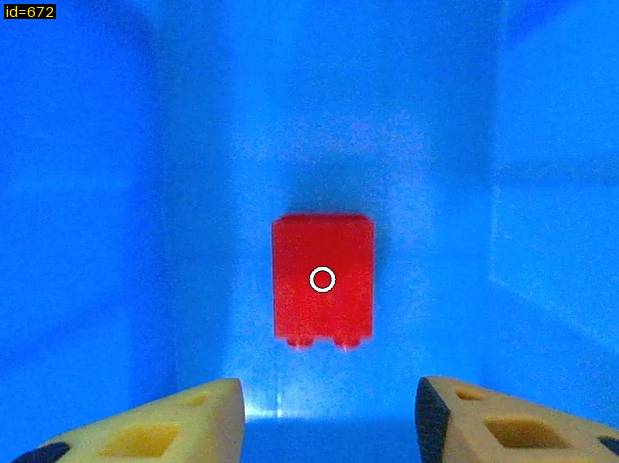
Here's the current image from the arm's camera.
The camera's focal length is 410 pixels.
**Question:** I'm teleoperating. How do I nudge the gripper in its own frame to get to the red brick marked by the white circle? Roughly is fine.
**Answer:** Left 0 cm, up 1 cm and forward 4 cm.

